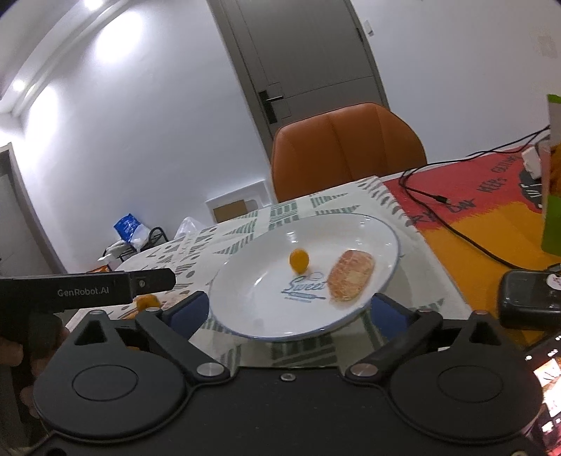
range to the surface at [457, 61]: 0.6 m
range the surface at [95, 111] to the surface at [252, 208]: 1.6 m
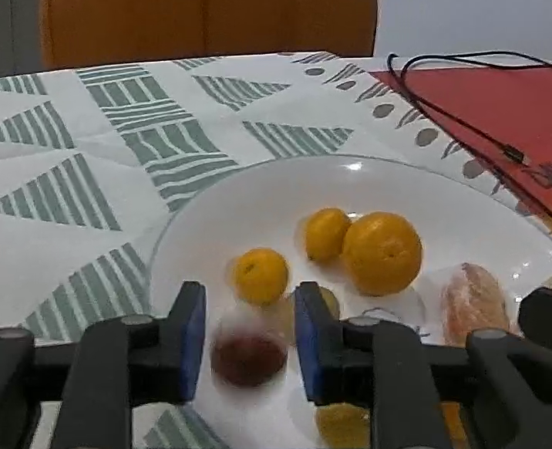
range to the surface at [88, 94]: 0.4 m
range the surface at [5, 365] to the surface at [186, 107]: 0.3 m
